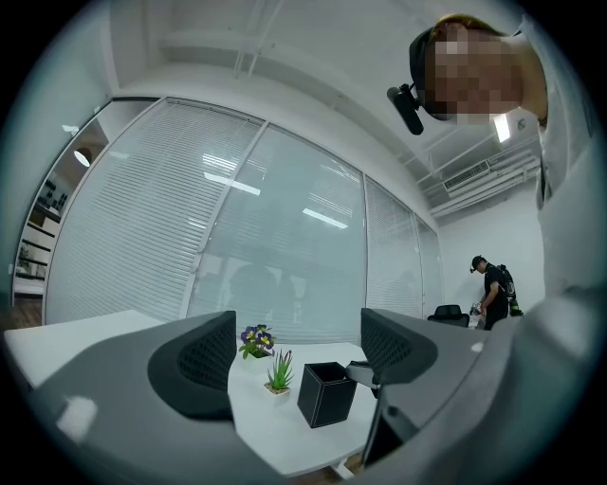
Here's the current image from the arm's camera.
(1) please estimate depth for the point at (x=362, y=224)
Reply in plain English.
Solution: Estimated at 115.4 cm.
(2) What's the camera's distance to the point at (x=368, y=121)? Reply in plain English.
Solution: About 169.5 cm.
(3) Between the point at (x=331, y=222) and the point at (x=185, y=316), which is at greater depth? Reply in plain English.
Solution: The point at (x=331, y=222), it's more distant.
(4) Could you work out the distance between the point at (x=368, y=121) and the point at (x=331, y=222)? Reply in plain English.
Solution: Around 201.7 cm, point to point.
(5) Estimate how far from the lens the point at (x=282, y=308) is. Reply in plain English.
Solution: The point at (x=282, y=308) sits about 70.8 cm away.
